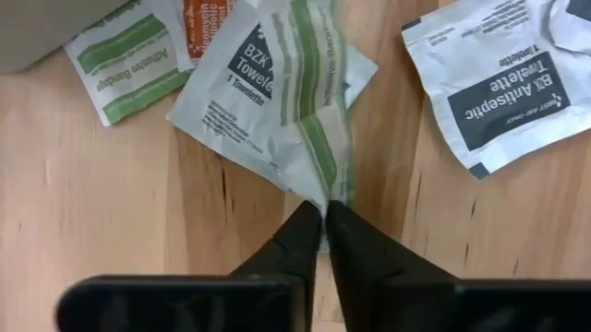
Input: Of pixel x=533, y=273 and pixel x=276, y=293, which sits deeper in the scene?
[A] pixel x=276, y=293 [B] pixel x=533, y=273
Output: B
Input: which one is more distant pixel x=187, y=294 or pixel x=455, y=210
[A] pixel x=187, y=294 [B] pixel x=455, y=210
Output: B
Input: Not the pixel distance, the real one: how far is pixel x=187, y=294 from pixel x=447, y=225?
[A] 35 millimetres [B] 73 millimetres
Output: B
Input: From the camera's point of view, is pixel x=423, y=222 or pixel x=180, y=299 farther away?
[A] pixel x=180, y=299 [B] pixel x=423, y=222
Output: B
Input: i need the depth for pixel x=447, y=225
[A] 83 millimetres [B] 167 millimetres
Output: A
